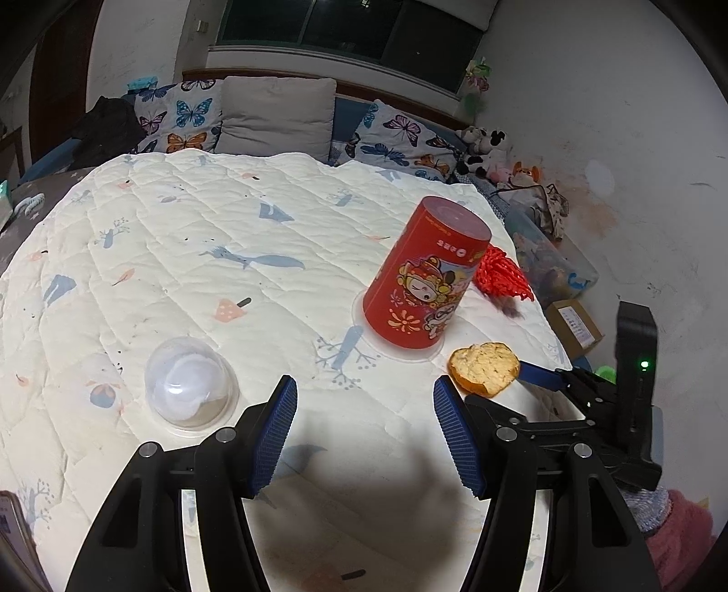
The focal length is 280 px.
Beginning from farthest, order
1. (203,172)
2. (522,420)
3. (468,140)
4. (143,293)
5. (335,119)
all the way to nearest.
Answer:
(468,140)
(335,119)
(203,172)
(143,293)
(522,420)

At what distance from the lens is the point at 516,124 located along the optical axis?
123.1 cm

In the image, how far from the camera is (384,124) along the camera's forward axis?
1231 mm

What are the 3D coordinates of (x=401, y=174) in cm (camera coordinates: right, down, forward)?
(7.5, -26.0, 49.1)

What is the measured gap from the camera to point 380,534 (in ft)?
0.43

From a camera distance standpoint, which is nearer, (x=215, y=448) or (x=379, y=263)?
(x=215, y=448)

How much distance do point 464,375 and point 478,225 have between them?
0.400 ft

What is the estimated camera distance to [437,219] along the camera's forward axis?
16.3cm

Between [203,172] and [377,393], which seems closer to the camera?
[377,393]

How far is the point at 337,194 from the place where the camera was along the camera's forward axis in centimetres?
39.6

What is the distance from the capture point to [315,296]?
0.25m

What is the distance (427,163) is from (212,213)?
135.6 cm

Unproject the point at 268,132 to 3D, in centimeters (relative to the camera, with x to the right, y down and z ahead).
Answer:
(-46.7, -87.4, 112.2)

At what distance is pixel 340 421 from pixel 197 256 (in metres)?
0.21

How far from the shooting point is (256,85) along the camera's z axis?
987 millimetres

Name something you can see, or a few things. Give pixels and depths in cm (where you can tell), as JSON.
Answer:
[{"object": "clear dome lid", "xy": [191, 387]}, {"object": "red cup", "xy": [428, 273], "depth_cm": 18.1}]

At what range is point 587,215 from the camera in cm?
88.3

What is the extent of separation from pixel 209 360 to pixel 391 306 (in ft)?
0.44
